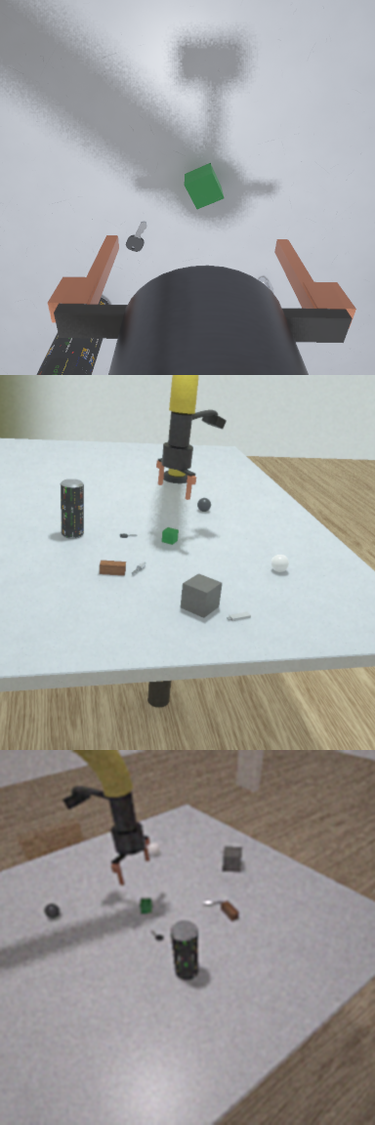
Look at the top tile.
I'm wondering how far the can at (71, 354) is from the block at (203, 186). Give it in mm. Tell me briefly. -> About 222 mm apart.
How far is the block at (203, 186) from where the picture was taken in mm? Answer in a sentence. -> It's roughly 262 mm from the lens.
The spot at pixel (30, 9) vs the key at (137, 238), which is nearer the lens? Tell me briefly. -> Looks like the spot at pixel (30, 9).
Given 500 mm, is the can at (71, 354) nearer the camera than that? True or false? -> True
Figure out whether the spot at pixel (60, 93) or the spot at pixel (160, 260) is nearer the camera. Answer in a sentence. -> The spot at pixel (60, 93) is nearer the lens.
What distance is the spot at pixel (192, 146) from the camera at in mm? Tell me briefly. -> Around 277 mm.
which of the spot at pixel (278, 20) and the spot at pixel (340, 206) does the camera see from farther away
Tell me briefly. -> The spot at pixel (340, 206), by depth.
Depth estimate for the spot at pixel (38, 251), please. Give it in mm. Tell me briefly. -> Around 333 mm.
